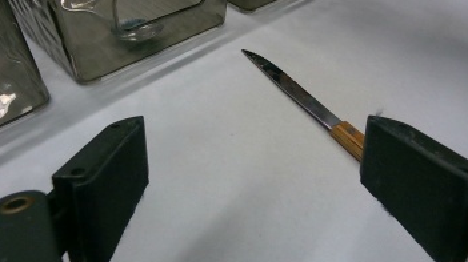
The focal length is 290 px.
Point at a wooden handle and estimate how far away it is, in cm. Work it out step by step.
Location: (344, 133)
Endpoints: (344, 147), (358, 132)
Size in pixels = √((358 - 344)² + (147 - 132)²) = 21 px
Real size ≈ 1.4 cm
Depth = focal length × real size / size in pixels = 290 × 1.4 / 21 = 19.3 cm
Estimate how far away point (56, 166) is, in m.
0.157
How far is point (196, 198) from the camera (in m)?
0.153
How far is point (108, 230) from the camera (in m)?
0.069
